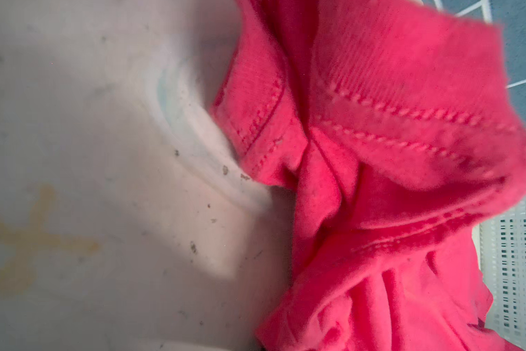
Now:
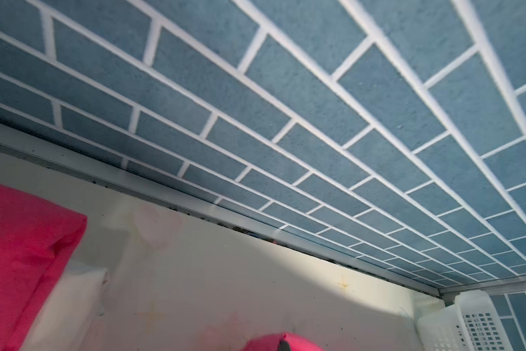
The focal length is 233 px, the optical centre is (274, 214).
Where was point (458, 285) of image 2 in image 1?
hidden
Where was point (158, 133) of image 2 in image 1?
out of view
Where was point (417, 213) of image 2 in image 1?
out of view
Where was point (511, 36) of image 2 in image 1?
out of view
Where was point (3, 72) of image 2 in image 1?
out of view
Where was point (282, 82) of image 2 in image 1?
out of view
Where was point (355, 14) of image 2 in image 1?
out of view
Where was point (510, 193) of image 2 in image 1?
out of view
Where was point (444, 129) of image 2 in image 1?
out of view
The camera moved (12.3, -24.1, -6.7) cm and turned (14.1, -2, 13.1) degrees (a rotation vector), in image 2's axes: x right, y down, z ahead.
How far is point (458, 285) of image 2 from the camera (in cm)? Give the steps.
In image 1: hidden, so can't triangulate
Depth by eye ~ 68.8 cm
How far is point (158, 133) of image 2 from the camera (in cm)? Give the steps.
In image 1: out of view, so can't triangulate
Depth by eye ~ 23.4 cm
